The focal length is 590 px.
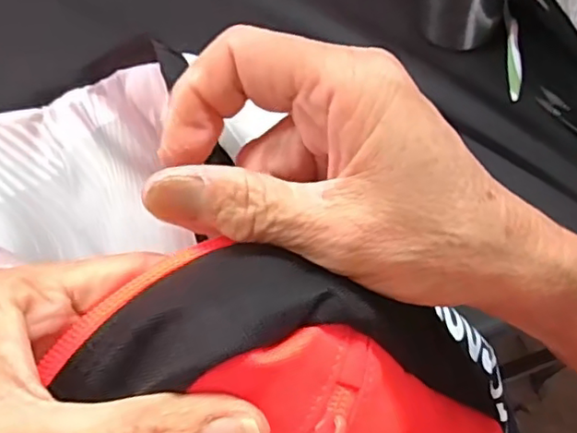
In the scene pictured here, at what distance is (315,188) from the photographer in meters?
0.184

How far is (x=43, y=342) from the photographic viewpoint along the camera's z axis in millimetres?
179

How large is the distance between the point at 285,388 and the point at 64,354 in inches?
2.50

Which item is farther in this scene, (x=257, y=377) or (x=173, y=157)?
(x=173, y=157)

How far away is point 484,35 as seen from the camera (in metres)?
0.649

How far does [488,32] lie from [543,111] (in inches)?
4.49

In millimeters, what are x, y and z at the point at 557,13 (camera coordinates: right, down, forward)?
(284, -214, 598)

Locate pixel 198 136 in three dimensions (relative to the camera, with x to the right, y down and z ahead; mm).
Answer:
(-26, -24, 196)

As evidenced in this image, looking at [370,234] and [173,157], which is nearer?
[370,234]

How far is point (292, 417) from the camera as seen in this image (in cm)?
16.6

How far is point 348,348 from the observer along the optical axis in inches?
6.99

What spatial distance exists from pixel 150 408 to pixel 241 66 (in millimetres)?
102

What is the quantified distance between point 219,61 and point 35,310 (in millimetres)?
89

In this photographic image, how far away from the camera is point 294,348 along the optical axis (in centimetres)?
16.4

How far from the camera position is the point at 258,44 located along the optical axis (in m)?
0.187

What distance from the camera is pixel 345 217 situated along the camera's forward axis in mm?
176

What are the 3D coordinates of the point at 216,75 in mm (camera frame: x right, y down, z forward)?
(-20, -42, 191)

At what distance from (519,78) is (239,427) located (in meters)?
0.556

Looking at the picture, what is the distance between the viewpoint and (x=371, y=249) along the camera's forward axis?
0.574ft
